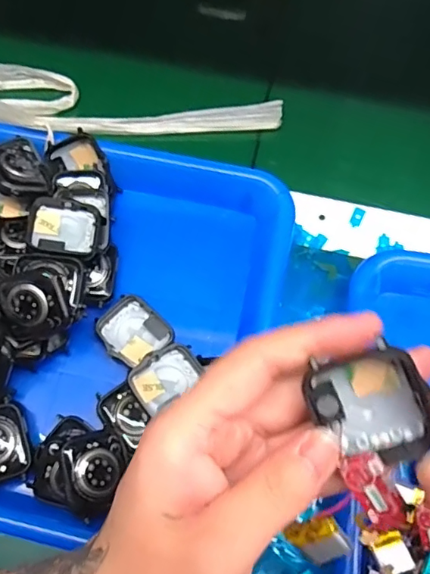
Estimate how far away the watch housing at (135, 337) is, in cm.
32.8
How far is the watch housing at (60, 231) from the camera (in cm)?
32.0
